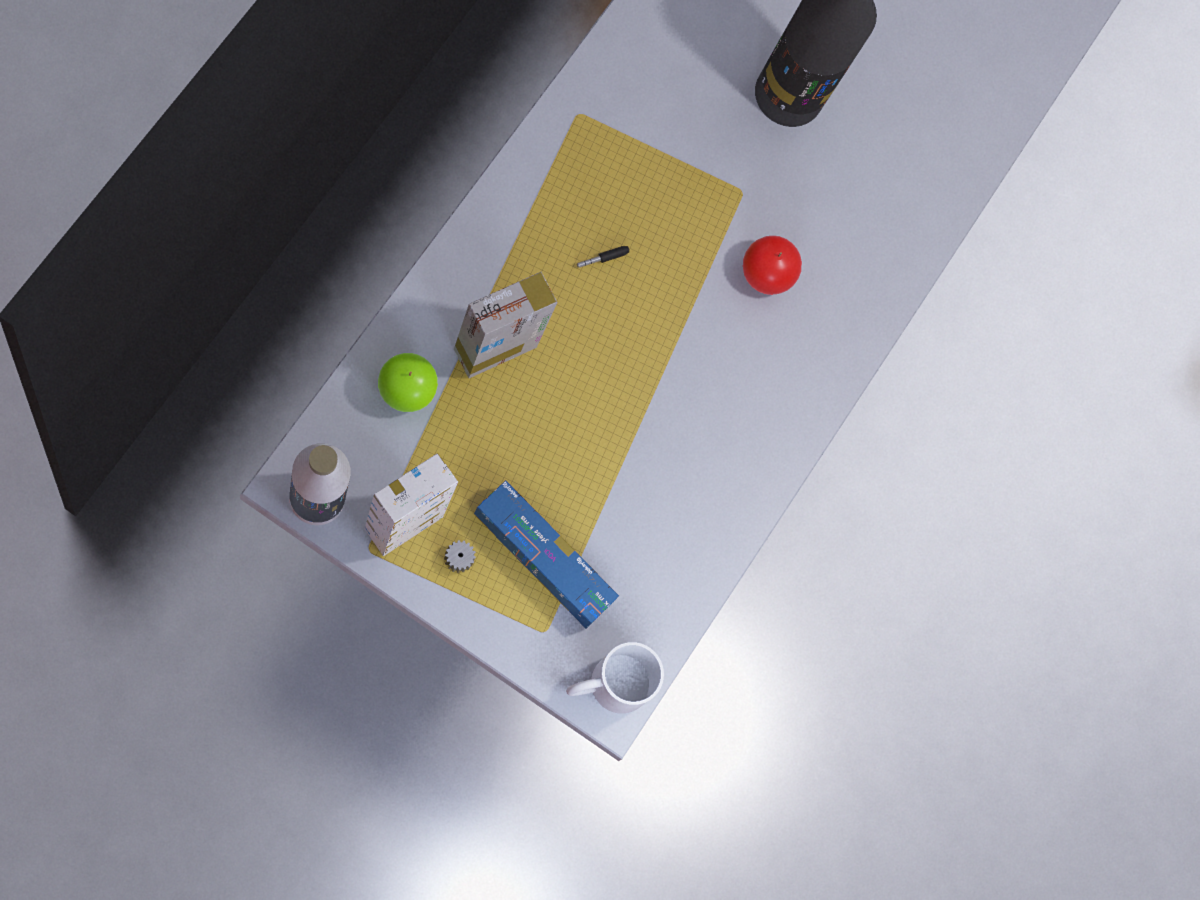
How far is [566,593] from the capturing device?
7.982 ft

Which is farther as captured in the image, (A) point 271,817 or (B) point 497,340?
(A) point 271,817

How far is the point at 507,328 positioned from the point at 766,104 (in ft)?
1.64

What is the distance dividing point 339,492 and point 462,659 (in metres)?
1.02

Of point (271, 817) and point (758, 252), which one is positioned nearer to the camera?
point (758, 252)

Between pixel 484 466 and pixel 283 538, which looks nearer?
pixel 484 466

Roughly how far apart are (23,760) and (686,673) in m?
1.00

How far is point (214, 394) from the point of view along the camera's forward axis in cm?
334.2

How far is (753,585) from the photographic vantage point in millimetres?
3407

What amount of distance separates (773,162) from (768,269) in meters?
0.17

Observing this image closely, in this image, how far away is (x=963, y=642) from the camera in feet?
11.29

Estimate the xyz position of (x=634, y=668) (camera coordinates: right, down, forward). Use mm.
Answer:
(39, 249, 2462)

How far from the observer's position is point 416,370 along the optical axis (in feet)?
8.03

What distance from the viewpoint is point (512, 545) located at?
8.026 feet

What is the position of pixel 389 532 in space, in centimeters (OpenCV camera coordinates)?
(-22.8, 8.9, 233.4)

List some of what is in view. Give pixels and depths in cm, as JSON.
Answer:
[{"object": "plug", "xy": [606, 256], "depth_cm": 257.1}, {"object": "bottle", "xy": [319, 484], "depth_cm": 230.3}]

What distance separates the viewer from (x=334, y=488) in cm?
231.6

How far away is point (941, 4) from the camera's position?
274.2 cm
